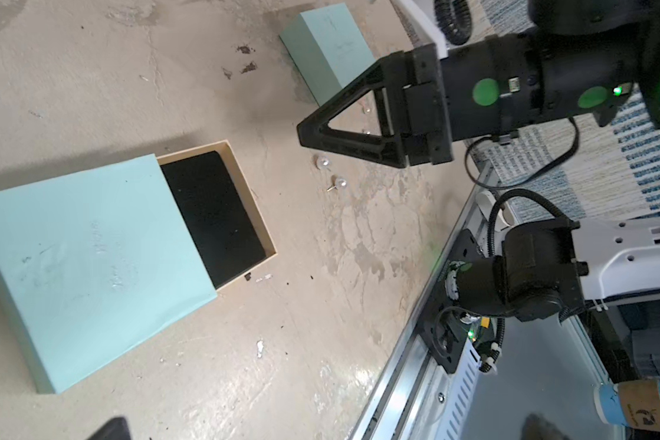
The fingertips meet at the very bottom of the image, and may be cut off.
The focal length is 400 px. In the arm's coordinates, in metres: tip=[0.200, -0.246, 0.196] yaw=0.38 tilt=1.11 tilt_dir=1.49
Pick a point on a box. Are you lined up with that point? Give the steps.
Box: at (325, 43)
Going straight down, the gripper lands at: (108, 423)
Gap right in the picture: about 0.118 m
Gap up in the picture: about 0.316 m
Picture right, in the arm's axes = (cos(yaw), sin(yaw)) = (cos(0.38), sin(0.38)) = (0.929, 0.371)
Picture up, in the arm's axes = (-sin(yaw), cos(yaw)) = (-0.371, 0.929)
Move = gap right * picture right + gap up * picture up = 0.118 * (0.929, 0.371) + 0.316 * (-0.371, 0.929) = (-0.008, 0.337) m
Target = tip + move = (0.200, -0.246) + (-0.008, 0.337) = (0.192, 0.091) m
Distance to move = sqrt((-0.008)^2 + 0.337^2) = 0.337 m
Lined up (within 0.02 m)? 0.337 >= 0.02, so no
